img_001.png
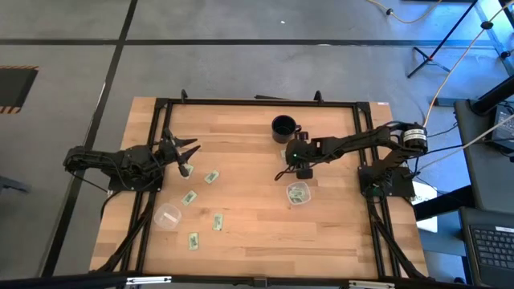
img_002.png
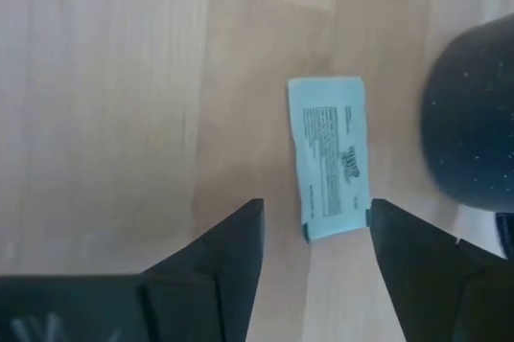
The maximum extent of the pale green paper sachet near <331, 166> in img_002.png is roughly 6 cm.
